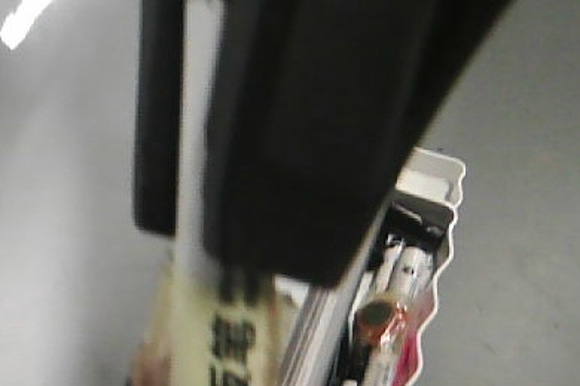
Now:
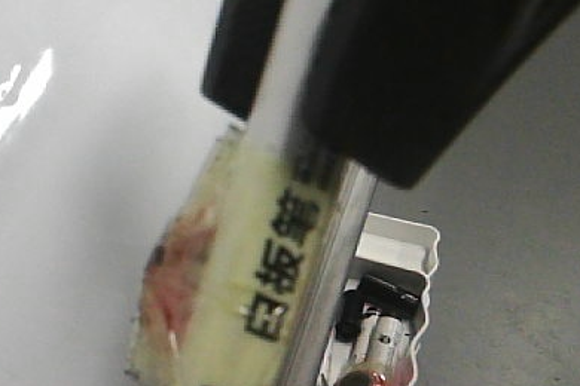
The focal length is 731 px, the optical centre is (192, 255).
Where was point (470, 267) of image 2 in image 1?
[480, 210]
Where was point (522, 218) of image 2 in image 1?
[538, 164]
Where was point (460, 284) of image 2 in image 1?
[468, 226]
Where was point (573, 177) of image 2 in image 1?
out of view
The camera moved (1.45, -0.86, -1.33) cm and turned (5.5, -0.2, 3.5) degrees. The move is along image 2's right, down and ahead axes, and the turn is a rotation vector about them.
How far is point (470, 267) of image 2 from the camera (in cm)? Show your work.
Match in image 1: (480, 210)
Lens distortion: small
Without the rotation = (480, 210) rotated by (-5.5, 0.2, -3.5) degrees = (481, 263)
Shift in x = 481 - 470 = 11 px
Pixels from centre = 481 - 192 = 289 px
Depth = (focal length * move right - pixels from centre * move ahead) / shift = (731 * 1.45 - 289 * (-1.33)) / 11 = (1059.95 - (-384.37)) / 11 = 1444.32 / 11 = 131.3 cm
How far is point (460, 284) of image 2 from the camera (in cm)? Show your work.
Match in image 1: (468, 226)
Lens distortion: small
Without the rotation = (468, 226) rotated by (-5.5, 0.2, -3.5) degrees = (471, 279)
Shift in x = 471 - 460 = 11 px
Pixels from centre = 471 - 192 = 279 px
Depth = (focal length * move right - pixels from centre * move ahead) / shift = (731 * 1.45 - 279 * (-1.33)) / 11 = (1059.95 - (-371.07)) / 11 = 1431.02 / 11 = 130.1 cm
